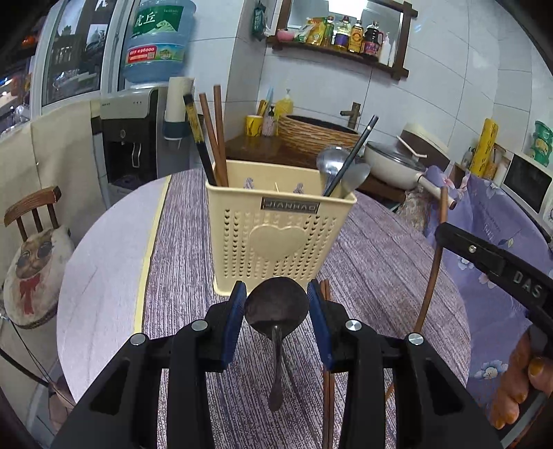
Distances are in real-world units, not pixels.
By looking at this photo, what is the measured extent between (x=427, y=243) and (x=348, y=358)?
0.55m

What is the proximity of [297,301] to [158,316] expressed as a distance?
199mm

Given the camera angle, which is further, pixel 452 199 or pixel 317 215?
pixel 452 199

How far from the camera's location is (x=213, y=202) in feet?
0.57

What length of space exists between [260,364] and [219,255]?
5.04 inches

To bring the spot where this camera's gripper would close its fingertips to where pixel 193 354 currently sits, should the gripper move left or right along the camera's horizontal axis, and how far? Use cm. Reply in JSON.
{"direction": "left", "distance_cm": 2.8}

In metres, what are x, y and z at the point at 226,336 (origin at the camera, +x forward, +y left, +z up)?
(0.074, 0.020, -0.041)

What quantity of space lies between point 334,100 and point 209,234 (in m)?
1.03

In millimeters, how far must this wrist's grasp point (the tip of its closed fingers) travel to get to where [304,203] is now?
86

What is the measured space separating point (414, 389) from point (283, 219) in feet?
0.56

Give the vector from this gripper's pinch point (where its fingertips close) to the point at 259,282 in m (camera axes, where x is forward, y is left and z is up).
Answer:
(0.125, 0.022, -0.027)

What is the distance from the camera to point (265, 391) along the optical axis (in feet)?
0.56

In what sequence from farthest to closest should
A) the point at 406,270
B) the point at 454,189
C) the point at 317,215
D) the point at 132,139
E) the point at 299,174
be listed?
the point at 454,189 → the point at 132,139 → the point at 406,270 → the point at 299,174 → the point at 317,215

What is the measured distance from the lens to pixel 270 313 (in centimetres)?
10.5

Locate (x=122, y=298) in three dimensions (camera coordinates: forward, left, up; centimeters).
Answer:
(21.5, 20.4, -8.8)

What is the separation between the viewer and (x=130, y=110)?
51.7 cm

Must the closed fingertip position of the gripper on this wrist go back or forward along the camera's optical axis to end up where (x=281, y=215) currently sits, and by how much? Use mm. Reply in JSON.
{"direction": "forward", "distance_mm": 62}

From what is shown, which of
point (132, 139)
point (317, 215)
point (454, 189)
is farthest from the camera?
point (454, 189)

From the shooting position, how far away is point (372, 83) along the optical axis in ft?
2.79

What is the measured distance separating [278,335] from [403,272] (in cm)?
35.2

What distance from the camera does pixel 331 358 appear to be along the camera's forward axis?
0.209 ft

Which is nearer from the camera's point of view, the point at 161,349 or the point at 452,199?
the point at 161,349

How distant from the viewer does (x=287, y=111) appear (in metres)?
1.00

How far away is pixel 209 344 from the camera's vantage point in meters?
0.07

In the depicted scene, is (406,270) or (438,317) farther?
(406,270)

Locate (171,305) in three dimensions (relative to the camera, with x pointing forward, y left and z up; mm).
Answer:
(231, 133, -92)

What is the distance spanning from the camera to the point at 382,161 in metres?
0.70
